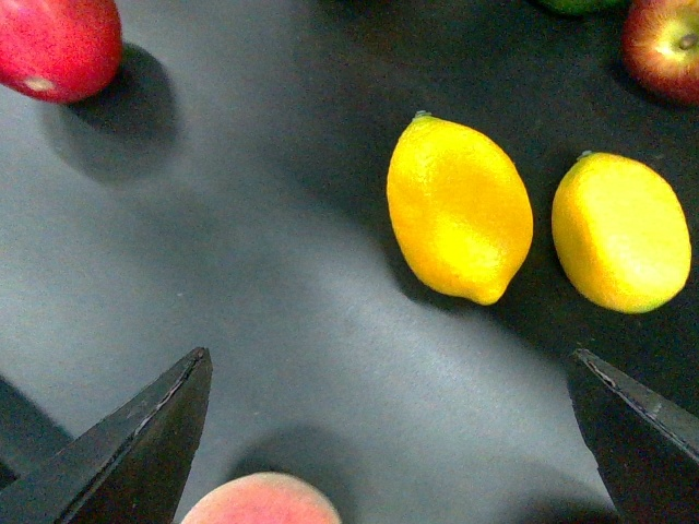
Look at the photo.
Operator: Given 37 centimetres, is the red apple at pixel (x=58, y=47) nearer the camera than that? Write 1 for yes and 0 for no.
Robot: 1
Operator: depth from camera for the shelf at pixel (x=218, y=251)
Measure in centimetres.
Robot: I'd estimate 24 centimetres.
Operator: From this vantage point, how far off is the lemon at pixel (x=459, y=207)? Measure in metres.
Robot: It's roughly 0.19 metres from the lens.
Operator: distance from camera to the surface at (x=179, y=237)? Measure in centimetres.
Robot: It's about 24 centimetres away.
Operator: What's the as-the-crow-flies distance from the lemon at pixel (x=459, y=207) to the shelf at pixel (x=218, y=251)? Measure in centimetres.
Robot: Around 13 centimetres.
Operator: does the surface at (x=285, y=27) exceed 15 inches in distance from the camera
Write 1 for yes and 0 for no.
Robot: 0
